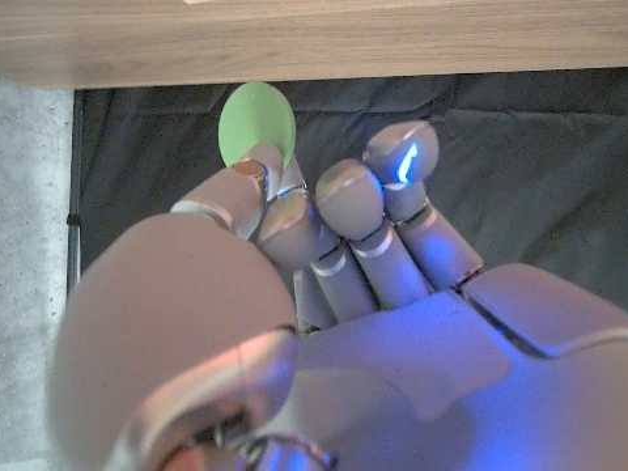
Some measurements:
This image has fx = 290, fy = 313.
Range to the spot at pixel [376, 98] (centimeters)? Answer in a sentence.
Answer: Judging by eye, the spot at pixel [376, 98] is 52.2cm from the camera.
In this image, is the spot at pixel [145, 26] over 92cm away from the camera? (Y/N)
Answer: N
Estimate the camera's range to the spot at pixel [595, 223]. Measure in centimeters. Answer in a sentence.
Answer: The z-distance from the camera to the spot at pixel [595, 223] is 48.0cm.
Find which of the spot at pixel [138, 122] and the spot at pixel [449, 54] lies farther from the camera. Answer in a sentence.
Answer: In terms of distance to the camera, between the spot at pixel [138, 122] and the spot at pixel [449, 54] the larger belongs to the spot at pixel [138, 122].
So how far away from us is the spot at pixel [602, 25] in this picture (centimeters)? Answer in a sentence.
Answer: The distance between the lens and the spot at pixel [602, 25] is 34.3cm.
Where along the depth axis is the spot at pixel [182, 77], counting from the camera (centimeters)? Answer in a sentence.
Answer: In camera coordinates, the spot at pixel [182, 77] has a depth of 55.1cm.
